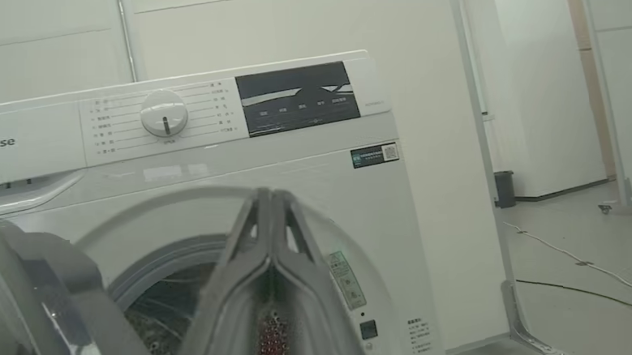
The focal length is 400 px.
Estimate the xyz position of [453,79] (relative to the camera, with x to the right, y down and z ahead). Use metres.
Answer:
(0.373, -0.265, 1.102)

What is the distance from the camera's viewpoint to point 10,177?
376 mm

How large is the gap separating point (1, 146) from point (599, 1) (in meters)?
2.811

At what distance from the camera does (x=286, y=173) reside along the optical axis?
1.505ft

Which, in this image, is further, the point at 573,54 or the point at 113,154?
the point at 573,54

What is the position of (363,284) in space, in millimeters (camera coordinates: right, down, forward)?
(56, 133, 514)

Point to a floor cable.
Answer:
[608, 295]

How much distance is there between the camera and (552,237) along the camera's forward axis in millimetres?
2231

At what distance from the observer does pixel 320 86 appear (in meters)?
0.472

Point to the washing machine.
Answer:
(163, 174)

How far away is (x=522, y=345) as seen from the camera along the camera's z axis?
1.287 metres

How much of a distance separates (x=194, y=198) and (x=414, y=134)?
0.788 meters

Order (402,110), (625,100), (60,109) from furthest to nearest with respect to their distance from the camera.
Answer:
(625,100) > (402,110) > (60,109)

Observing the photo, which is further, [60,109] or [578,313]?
[578,313]

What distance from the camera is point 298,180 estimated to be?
46.4 cm

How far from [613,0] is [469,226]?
1.978 metres

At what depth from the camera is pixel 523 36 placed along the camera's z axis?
2.577m

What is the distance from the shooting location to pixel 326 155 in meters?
0.473

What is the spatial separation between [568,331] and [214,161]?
134.7 cm
